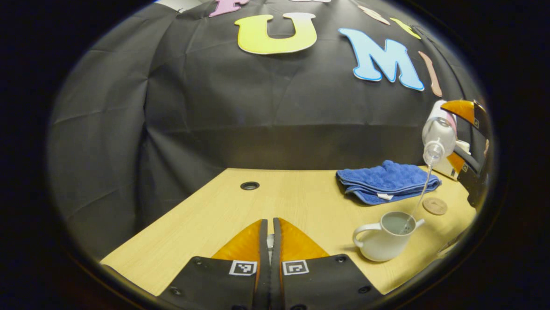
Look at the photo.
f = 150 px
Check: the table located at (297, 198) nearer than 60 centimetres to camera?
Yes

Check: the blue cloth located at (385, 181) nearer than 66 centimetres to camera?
Yes

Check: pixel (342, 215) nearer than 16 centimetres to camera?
No

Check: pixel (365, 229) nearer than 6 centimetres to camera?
No

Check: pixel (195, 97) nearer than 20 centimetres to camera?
No

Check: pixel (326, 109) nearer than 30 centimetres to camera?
No

